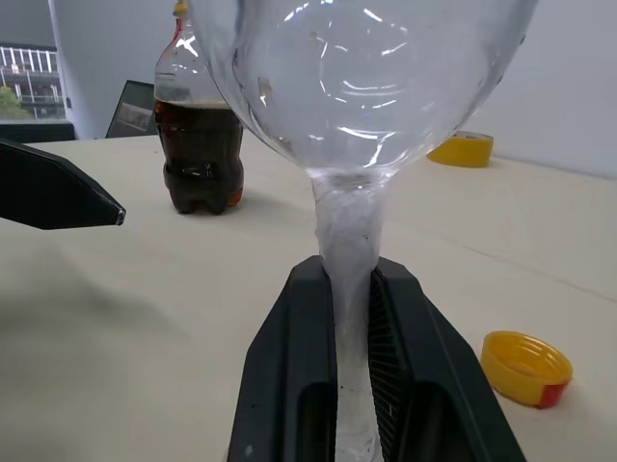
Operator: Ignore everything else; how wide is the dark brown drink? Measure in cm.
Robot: Width-wise, the dark brown drink comes in at 5.5 centimeters.
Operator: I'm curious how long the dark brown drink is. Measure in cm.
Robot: The maximum extent of the dark brown drink is roughly 7.7 centimeters.
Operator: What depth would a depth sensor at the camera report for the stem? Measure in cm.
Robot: The depth of the stem is 8.1 centimeters.
